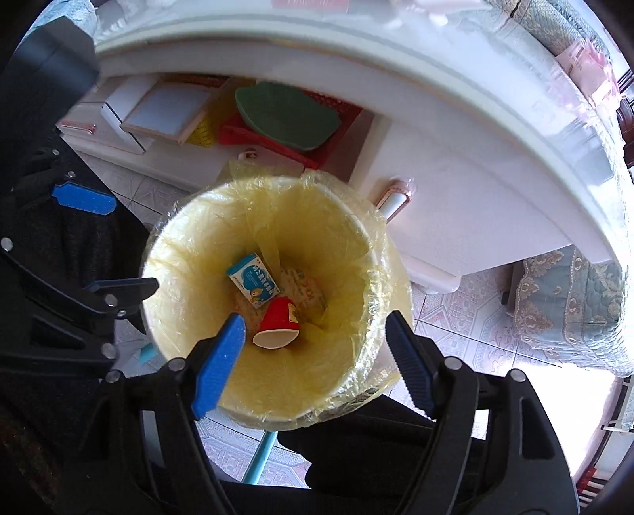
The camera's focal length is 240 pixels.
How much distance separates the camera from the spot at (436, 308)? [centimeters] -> 52.6
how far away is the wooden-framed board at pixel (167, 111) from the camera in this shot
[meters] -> 0.338
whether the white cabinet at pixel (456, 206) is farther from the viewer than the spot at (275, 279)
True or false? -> False.
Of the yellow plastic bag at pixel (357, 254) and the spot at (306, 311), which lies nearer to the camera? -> yellow plastic bag at pixel (357, 254)
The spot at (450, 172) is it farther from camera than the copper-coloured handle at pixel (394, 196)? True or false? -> False.
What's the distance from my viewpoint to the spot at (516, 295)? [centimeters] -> 42.0
